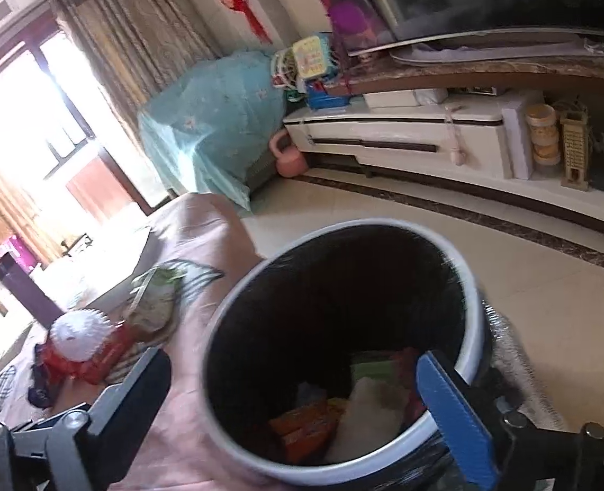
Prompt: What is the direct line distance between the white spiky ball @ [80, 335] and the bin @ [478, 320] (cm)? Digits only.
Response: 40

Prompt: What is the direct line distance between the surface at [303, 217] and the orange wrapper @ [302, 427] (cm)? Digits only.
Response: 121

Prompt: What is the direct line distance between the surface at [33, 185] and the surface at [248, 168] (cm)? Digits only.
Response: 302

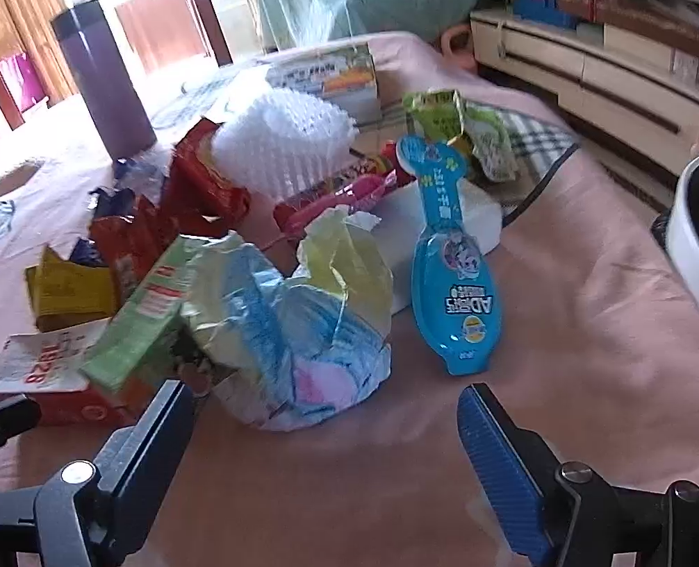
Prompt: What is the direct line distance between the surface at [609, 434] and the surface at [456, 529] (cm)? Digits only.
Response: 7

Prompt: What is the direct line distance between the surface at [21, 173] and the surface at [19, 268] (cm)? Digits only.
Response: 116

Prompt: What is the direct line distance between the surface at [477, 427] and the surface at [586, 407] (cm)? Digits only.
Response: 8

